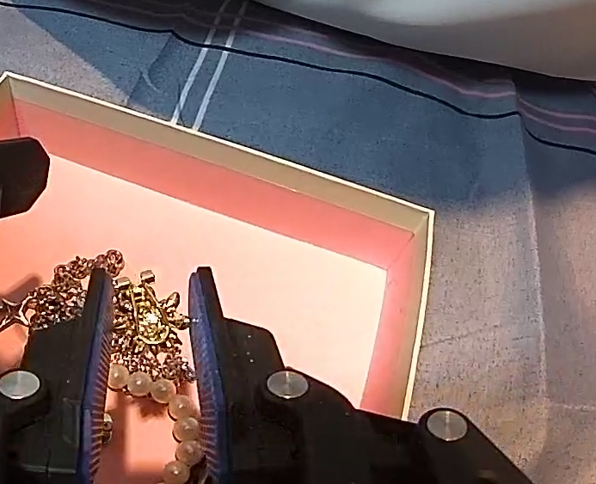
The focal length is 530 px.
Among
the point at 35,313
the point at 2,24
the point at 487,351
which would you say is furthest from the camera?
the point at 2,24

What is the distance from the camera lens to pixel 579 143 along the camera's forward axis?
13.31 inches

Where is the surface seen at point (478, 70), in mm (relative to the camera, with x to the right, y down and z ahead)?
(132, -112, 345)

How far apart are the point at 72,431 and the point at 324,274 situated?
0.608ft

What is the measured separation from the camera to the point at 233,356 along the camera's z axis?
0.096 meters

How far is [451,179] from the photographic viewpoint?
0.294 metres

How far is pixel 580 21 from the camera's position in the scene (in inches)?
10.30

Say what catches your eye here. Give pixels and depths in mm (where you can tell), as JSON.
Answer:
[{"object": "gold star-shaped brooch", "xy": [150, 321], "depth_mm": 213}, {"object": "pearl bracelet", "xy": [180, 439]}]

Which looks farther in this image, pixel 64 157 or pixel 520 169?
pixel 520 169

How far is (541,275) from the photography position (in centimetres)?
26.1

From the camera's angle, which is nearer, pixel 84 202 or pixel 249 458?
pixel 249 458

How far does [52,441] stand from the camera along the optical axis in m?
0.065

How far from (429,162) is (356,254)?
0.268 ft

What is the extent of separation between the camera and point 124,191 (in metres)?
0.243

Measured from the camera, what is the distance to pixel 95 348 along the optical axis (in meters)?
0.086

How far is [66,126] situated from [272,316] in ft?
0.419

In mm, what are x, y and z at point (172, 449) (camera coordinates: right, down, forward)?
(-43, 81, 190)

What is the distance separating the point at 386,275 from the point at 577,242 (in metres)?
0.132
